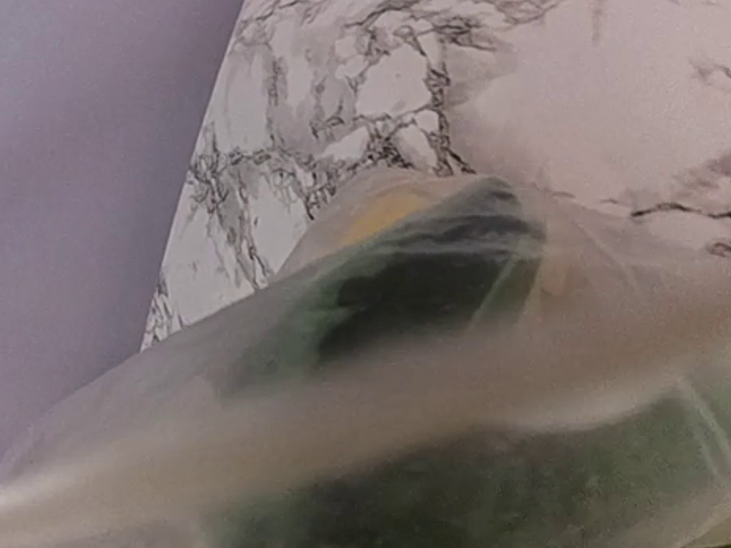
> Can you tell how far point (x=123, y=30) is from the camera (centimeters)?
46.6cm
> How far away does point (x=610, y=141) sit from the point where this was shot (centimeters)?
17.0cm
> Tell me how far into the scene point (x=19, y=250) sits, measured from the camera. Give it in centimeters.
48.5cm
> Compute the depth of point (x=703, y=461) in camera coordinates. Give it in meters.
0.117m
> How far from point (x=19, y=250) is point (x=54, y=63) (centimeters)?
19.5cm
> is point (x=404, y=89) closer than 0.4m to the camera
yes
